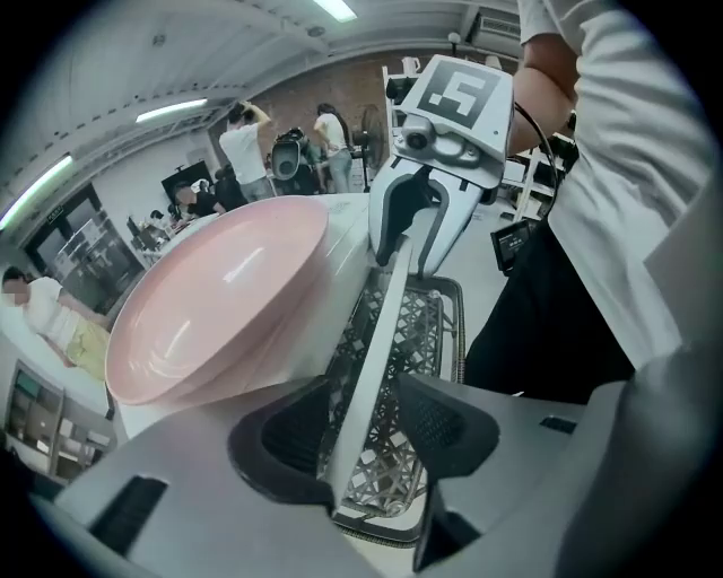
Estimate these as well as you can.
### please estimate depth for the surface at x=398, y=186
Reply in plain English.
The surface at x=398, y=186 is at a depth of 0.14 meters.

### For this image, determine the depth of the surface at x=307, y=300. Reply in plain English.
The estimated depth of the surface at x=307, y=300 from the camera is 0.11 meters.

### Please determine whether the surface at x=458, y=216 is closer to the camera than the surface at x=384, y=222. Reply YES or NO.
YES

### Depth estimate for the surface at x=415, y=403, please. Reply in plain English.
The depth at the surface at x=415, y=403 is 0.07 meters.

### Give me the range from the camera to the surface at x=480, y=212. Reply in plain English.
From where the picture was taken, the surface at x=480, y=212 is about 2.02 meters away.

### How far into the scene is the surface at x=429, y=219, counting from the camera? Reply in plain English.
The distance from the camera to the surface at x=429, y=219 is 2.20 meters.

### Estimate the distance that separates the surface at x=480, y=212 and the surface at x=384, y=222. Reply in plain English.
The 3D distance between the surface at x=480, y=212 and the surface at x=384, y=222 comes to 2.74 meters.

### how far the surface at x=458, y=216 from the surface at x=398, y=186
Reply in plain English.
From the surface at x=458, y=216 to the surface at x=398, y=186 it is 0.06 meters.

